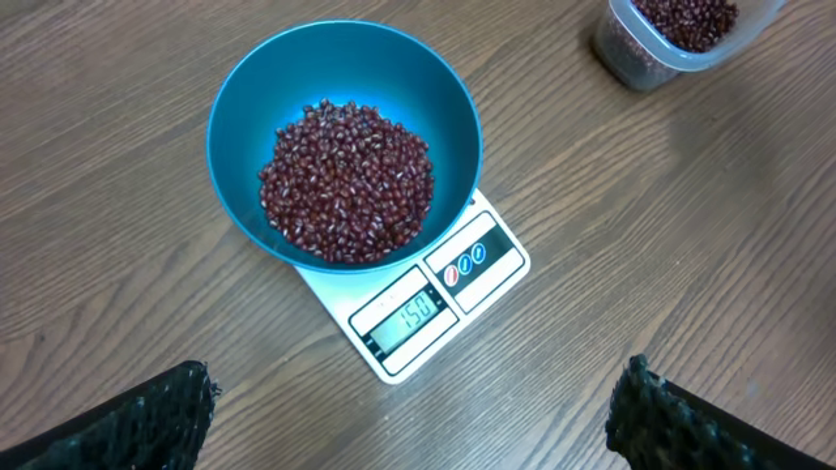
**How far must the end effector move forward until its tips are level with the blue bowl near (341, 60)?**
Approx. 25.6 cm.

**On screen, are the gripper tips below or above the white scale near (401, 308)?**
Below.

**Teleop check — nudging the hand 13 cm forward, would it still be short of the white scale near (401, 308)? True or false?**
True.

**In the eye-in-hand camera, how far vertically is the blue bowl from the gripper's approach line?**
5.2 cm up.

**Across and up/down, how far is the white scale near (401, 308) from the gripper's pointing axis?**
1.3 cm left, 11.9 cm down.

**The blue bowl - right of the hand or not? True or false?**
False.

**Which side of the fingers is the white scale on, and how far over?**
1.3 cm left.

